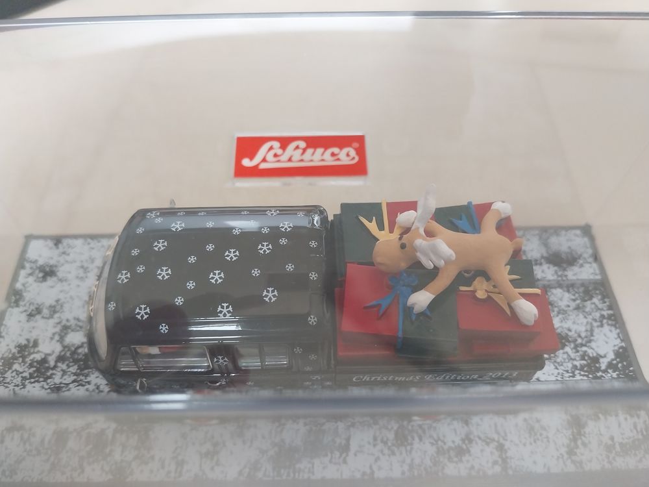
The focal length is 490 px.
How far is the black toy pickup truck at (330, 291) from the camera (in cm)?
11.7
